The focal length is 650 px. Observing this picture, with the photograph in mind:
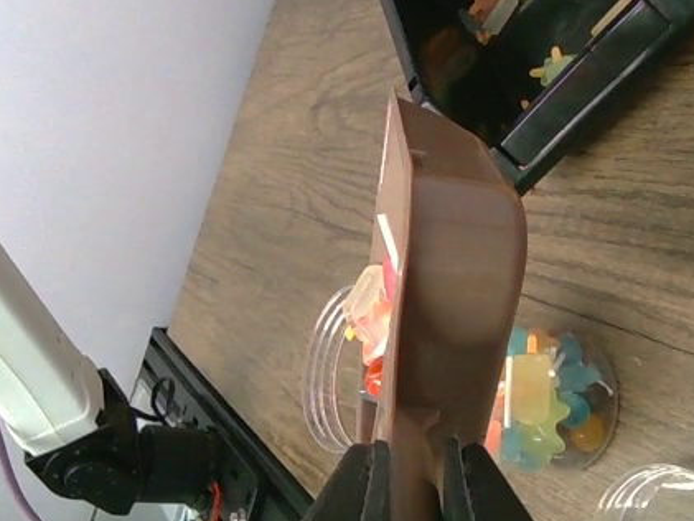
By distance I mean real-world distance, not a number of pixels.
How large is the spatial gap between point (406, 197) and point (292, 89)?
595mm

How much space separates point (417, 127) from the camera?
0.12 m

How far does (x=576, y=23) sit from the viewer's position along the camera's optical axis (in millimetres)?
339

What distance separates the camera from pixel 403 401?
0.10 m

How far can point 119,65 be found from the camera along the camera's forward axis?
76.8cm

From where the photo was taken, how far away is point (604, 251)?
0.959 ft

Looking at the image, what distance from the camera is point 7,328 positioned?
425 millimetres

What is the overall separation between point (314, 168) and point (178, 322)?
0.30m

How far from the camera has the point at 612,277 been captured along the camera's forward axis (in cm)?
28.5

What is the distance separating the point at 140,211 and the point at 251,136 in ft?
0.61

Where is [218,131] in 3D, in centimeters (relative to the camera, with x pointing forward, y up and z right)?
(83.6, 16.6, -16.3)

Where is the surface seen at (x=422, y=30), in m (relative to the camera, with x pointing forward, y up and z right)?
(0.361, 0.131, 0.043)

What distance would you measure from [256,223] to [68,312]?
0.976ft

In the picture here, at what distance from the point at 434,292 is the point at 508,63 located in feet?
1.04

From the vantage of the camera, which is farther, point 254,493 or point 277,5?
point 277,5

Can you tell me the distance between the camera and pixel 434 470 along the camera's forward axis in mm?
91

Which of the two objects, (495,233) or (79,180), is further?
(79,180)

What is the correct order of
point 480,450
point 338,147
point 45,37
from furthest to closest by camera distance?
point 45,37 > point 338,147 > point 480,450

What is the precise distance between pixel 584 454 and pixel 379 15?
409mm

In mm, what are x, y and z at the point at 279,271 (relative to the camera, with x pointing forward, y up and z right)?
(580, -9, -59)

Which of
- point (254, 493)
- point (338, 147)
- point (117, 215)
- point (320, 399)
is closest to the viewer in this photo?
point (320, 399)

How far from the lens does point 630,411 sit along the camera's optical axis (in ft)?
0.86

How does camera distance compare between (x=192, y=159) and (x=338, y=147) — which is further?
(x=192, y=159)
